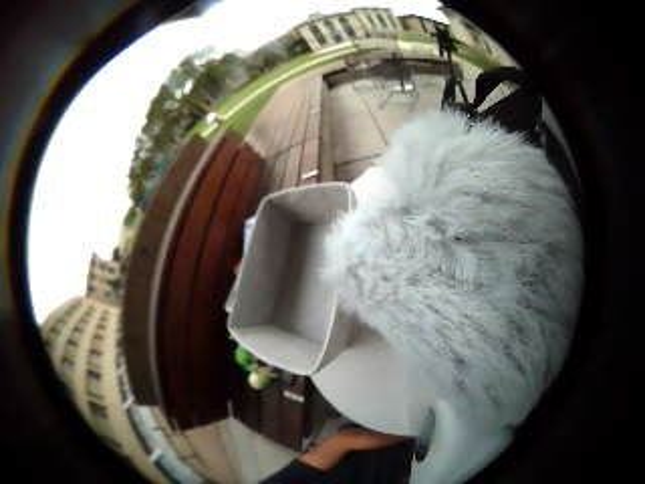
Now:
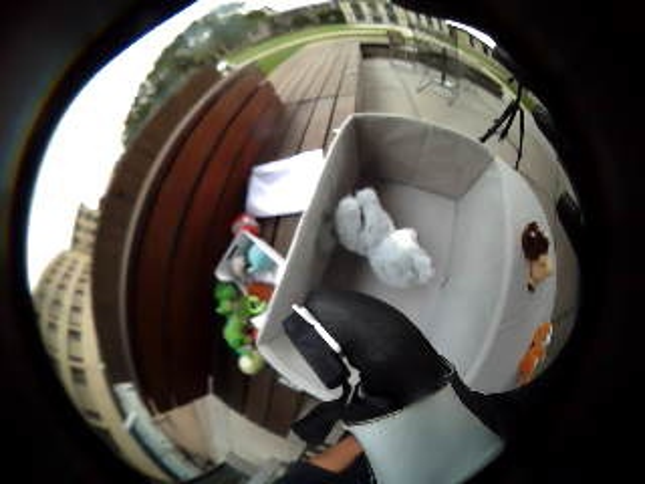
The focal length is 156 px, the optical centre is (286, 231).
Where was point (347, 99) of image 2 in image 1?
[312, 143]
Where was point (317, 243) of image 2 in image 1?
[260, 274]
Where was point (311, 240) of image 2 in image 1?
[254, 274]
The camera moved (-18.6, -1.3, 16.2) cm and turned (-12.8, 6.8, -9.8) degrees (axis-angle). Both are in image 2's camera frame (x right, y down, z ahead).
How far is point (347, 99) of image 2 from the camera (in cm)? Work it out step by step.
In image 1: (312, 143)
Lens distortion: too large to triangulate
Estimated depth: about 77.6 cm
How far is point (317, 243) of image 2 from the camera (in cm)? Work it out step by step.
In image 1: (260, 274)
Lens distortion: small
With the camera's turn undone = (260, 274) rotated by (12.8, -6.8, 9.8) degrees = (238, 232)
Parallax in x = 238 - 317 = -79 px
Pixels from centre = 238 - 286 = -48 px
Depth = (focal length * move right - pixels from centre * move ahead) / parallax = (156 * (-18.6) - (-48) * 16.2) / (-79) = (-2901.6 - (-777.6)) / (-79) = -2124 / (-79) = 26.9 cm
